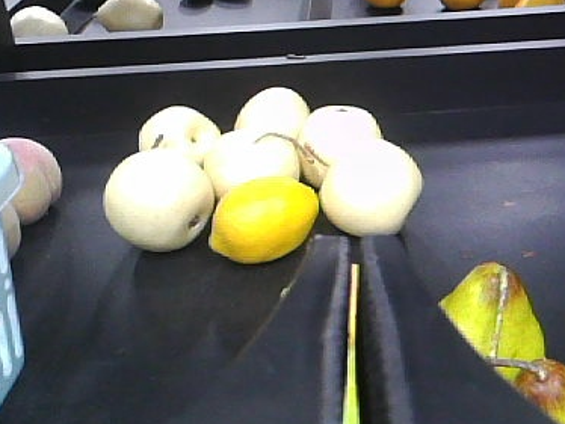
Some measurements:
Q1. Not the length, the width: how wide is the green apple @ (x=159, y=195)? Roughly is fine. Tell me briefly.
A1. Best guess: 8 cm.

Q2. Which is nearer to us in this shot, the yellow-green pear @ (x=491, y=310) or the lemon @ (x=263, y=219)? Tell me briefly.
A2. The yellow-green pear, by the look of it.

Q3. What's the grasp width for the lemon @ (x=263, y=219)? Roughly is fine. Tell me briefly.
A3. 8 cm, roughly.

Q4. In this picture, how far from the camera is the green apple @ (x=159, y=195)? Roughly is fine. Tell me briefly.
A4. Roughly 59 cm from the viewpoint.

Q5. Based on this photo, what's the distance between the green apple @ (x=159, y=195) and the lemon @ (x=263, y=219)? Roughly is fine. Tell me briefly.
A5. I'd say 9 cm.

